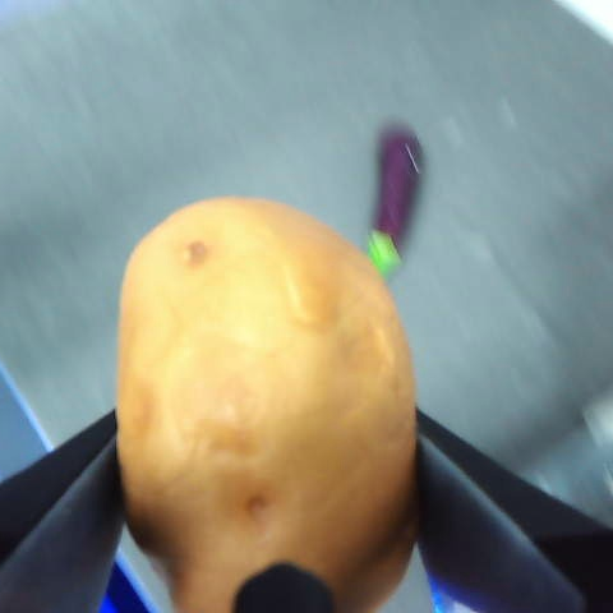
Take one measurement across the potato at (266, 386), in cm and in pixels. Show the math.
True size: about 6.1 cm
Edges: (266, 201), (266, 566)
Size in pixels = 566 - 201 = 365 px
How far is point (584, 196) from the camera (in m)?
0.605
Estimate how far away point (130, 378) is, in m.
0.096
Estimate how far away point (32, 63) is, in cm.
63.8
